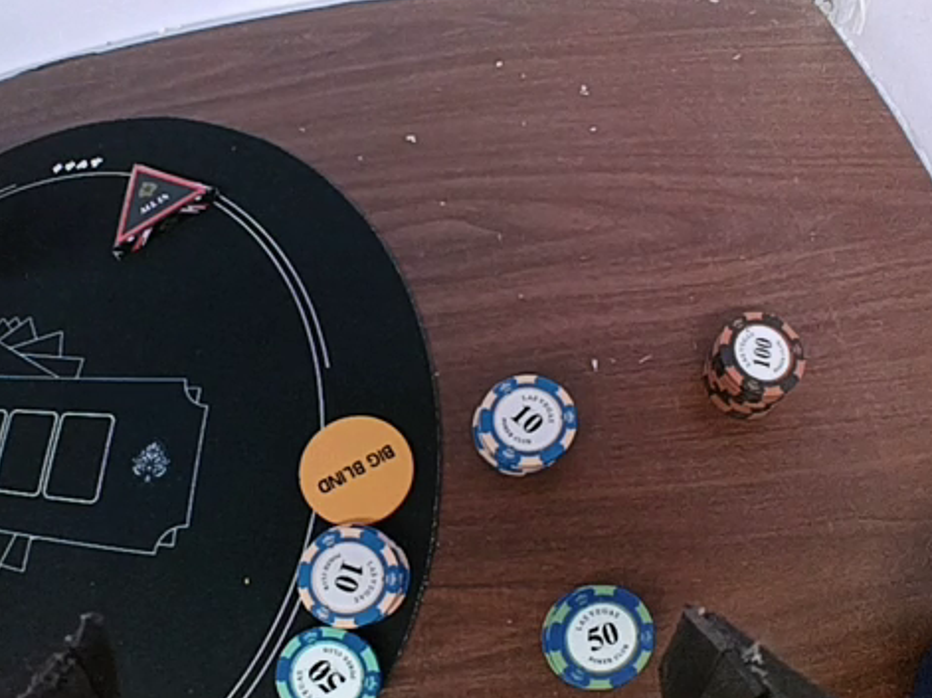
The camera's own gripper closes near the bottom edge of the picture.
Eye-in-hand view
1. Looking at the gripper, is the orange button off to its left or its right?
left
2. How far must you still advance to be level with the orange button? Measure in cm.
approx. 16.3 centimetres
